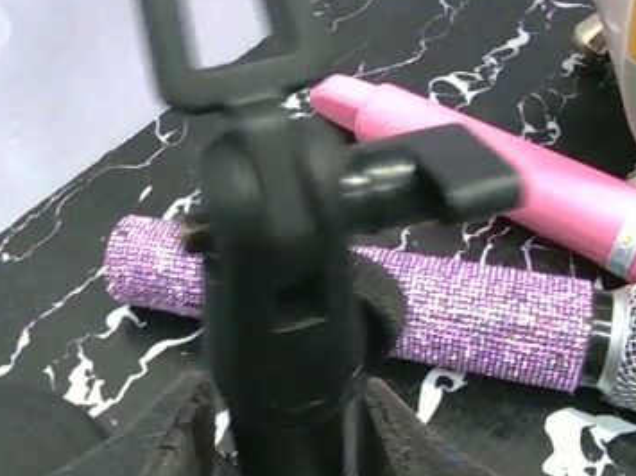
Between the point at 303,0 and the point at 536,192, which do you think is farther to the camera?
the point at 536,192

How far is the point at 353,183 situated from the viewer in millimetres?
92

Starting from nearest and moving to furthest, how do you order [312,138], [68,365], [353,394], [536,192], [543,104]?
[312,138] → [353,394] → [68,365] → [536,192] → [543,104]

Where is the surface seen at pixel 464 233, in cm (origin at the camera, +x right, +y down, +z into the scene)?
(6.5, -0.1, 34.9)

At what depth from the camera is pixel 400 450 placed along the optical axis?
102 millimetres

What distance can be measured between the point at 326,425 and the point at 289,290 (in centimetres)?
2.9

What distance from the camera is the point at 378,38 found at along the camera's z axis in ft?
1.492

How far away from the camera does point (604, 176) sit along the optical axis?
320mm

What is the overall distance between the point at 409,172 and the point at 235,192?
20 millimetres

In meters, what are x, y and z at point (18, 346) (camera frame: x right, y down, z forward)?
(-0.122, 0.044, 0.309)

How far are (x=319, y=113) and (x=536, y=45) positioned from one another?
13.8 cm

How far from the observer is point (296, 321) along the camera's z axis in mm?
100

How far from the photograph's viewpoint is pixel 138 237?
0.300 metres

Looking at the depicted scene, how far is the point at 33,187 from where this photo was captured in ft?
1.235

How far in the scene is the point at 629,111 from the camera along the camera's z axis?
29.0cm

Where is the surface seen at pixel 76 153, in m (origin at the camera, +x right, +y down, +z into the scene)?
(-0.122, -0.042, 0.392)

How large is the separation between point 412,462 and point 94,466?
1.59 inches

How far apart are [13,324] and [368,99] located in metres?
0.190

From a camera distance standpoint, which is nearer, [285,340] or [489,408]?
[285,340]

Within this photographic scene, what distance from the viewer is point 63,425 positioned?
10.49 inches

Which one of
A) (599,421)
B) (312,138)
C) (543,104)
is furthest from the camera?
(543,104)
